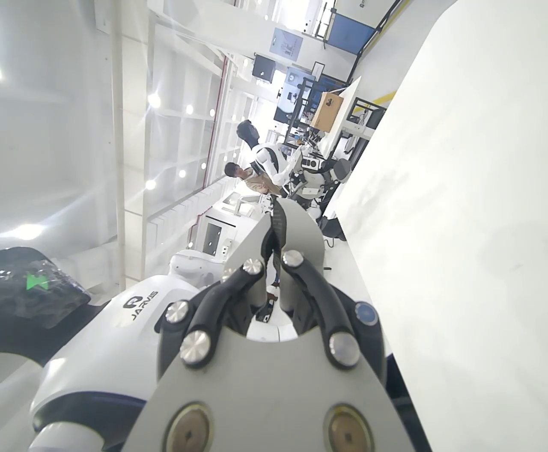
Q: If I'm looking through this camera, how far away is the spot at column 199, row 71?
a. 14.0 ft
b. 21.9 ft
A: a
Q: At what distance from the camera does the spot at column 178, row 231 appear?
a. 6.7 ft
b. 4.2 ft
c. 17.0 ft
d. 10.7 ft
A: c
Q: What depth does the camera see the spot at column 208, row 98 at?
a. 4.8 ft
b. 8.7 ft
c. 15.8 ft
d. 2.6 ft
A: c
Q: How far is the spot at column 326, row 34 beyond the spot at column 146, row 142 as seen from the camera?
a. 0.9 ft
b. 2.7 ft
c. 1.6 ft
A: b
